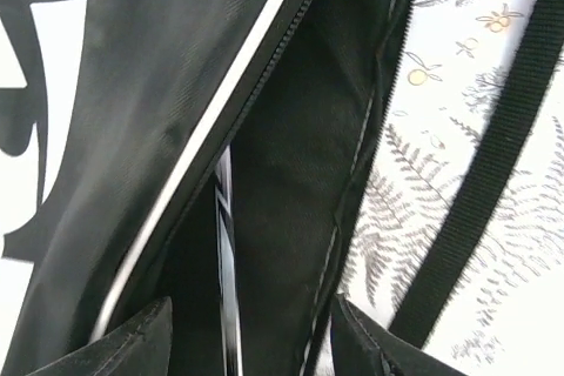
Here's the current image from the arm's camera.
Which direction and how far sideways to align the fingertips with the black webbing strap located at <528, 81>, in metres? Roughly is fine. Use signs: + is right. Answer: 0.13
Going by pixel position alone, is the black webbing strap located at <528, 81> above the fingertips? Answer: yes
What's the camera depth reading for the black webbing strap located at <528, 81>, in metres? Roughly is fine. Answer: 0.21
